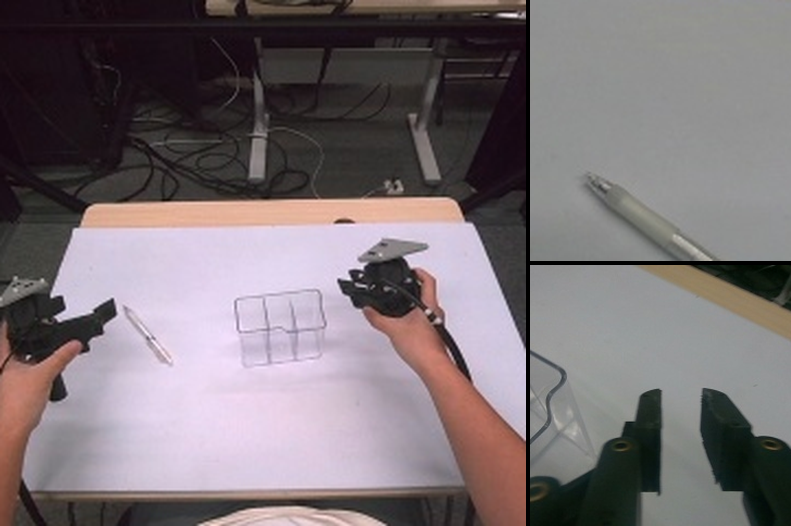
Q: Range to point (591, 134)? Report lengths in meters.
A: 0.254 meters
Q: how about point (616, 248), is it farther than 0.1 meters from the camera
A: yes
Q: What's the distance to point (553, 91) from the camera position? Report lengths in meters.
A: 0.268 meters
